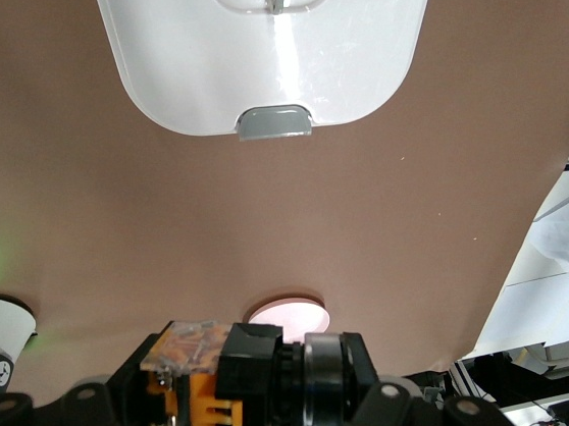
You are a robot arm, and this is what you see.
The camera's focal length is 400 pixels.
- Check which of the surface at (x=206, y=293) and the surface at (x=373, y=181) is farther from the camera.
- the surface at (x=206, y=293)
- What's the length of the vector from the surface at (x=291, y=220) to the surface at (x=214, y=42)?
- 15.1 inches
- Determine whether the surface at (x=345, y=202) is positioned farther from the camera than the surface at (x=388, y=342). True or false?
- false
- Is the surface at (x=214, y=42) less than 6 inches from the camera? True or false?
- false
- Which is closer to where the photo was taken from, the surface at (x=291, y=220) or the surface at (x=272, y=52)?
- the surface at (x=272, y=52)
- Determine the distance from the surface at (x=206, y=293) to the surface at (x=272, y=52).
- 20.6 inches
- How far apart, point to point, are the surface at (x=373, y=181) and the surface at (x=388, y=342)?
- 21.2 inches
